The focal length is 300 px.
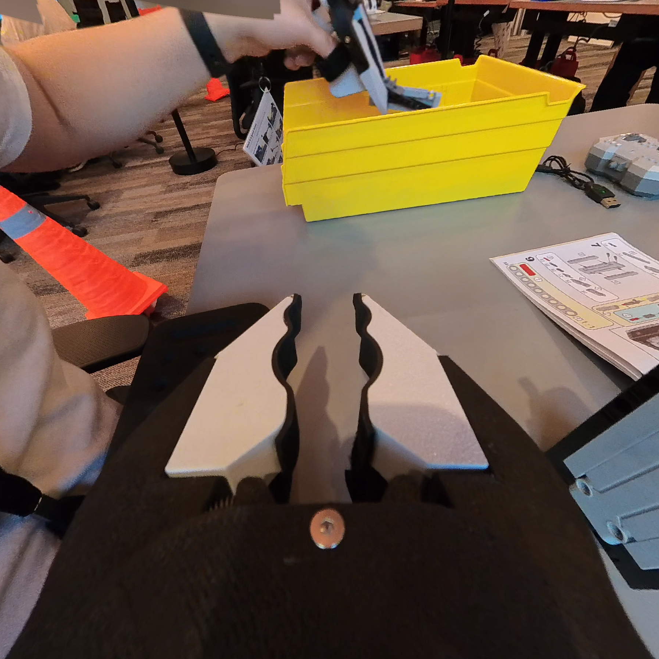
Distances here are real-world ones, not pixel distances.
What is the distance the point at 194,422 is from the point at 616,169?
48.3 centimetres

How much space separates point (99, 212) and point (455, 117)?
2553 millimetres

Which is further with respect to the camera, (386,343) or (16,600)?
(16,600)

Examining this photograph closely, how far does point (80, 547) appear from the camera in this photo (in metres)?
0.05

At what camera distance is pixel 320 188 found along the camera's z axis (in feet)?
1.03

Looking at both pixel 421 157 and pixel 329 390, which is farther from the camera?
pixel 421 157

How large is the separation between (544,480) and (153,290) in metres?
1.44

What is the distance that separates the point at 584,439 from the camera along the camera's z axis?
0.430ft

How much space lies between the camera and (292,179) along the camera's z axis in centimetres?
30.3

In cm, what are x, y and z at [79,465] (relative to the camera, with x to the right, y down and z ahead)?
(-15.0, 8.1, 18.4)

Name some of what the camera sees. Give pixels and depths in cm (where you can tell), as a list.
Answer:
- black usb cable (576,182)
- grey table (361,251): 30.4 cm
- yellow bin (419,167): 30.7 cm

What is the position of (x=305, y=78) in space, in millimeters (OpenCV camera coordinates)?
(-124, -1317, 1513)

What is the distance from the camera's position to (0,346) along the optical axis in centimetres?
17.0

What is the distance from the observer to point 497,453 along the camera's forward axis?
0.218 ft

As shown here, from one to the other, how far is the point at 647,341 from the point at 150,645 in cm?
26.8

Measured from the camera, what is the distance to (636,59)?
176.5cm

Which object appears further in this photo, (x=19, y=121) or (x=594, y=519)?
(x=19, y=121)

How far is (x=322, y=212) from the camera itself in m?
0.34
